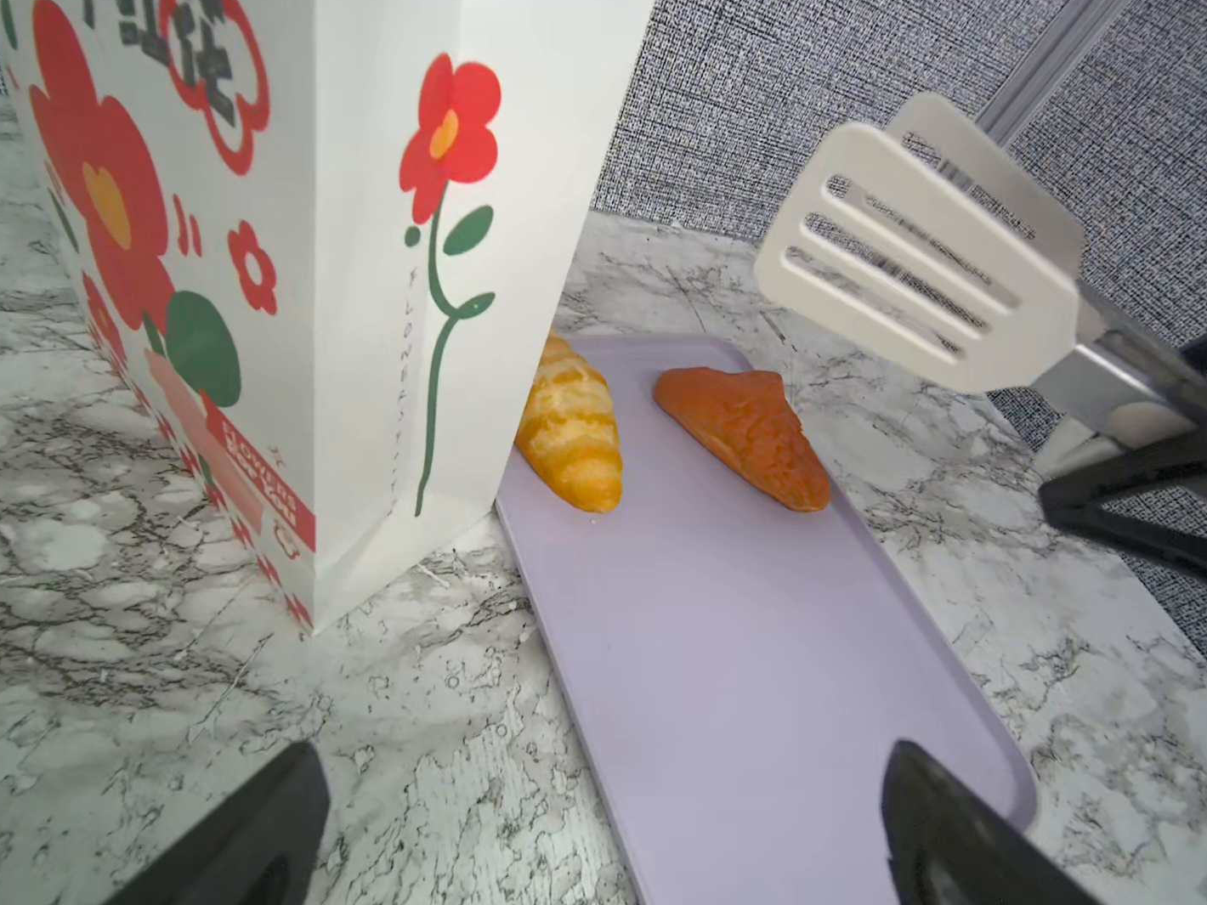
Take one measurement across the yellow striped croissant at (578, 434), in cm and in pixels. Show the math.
True size ≈ 7.6 cm
Edge pixels: (559, 495), (598, 372)
Apparent size = √((598 − 559)² + (495 − 372)²) = 129 px
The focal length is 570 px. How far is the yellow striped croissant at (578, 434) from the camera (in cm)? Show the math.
Depth = focal length × true size / apparent size = 570 × 7.6 / 129 = 33.6 cm
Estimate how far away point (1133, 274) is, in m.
0.606
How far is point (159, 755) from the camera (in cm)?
21.4
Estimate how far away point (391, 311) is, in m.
0.171
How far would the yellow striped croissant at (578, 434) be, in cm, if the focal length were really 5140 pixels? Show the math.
Depth = focal length × true size / apparent size = 5140 × 7.6 / 129 = 302.8 cm
